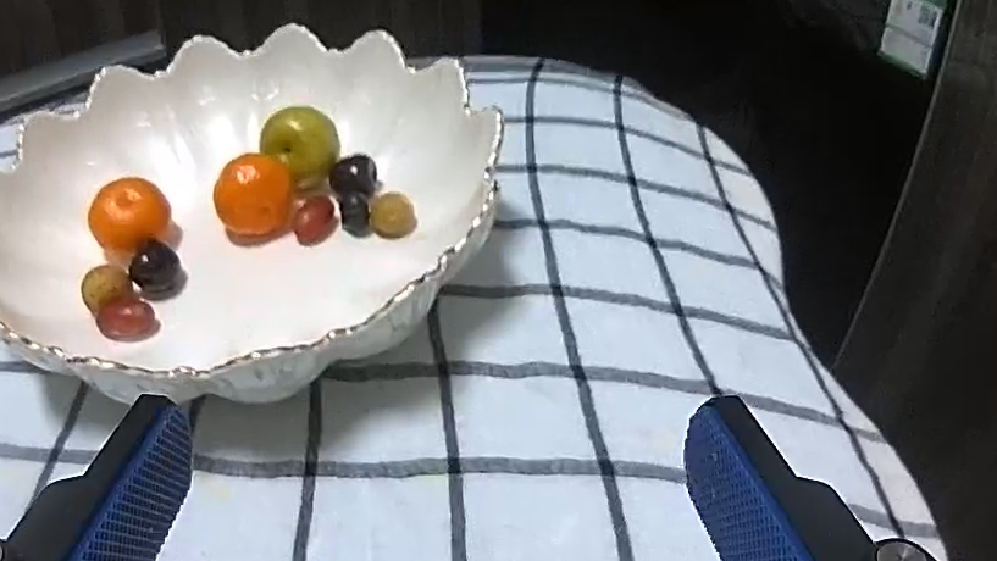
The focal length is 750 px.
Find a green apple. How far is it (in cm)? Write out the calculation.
Location: (297, 138)
Opposite edges: (273, 113), (331, 169)
Apparent size = sqrt((331 - 273)**2 + (169 - 113)**2) = 81 px
Real size ~ 4.6 cm
Depth = focal length * real size / apparent size = 750 * 4.6 / 81 = 42.6 cm
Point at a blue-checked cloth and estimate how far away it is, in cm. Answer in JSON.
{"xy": [489, 453], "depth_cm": 29.0}
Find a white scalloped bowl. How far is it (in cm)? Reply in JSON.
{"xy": [38, 160], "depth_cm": 39.5}
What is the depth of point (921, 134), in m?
0.458
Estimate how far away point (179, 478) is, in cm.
10.7
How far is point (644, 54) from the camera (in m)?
0.716
